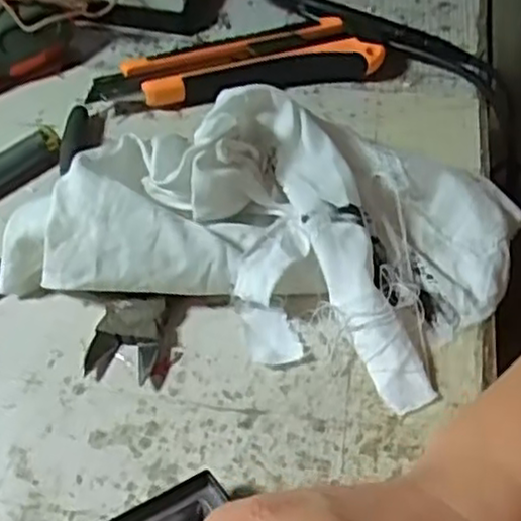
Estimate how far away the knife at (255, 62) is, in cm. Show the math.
Edge pixels: (89, 89), (383, 45)
True size parallel to the image plane: about 15.6 cm
Apparent size = sqrt((383 - 89)^2 + (89 - 45)^2) = 297 px
Focal length: about 720 px
Depth = focal length * true size / apparent size = 720 * 15.6 / 297 = 37.8 cm
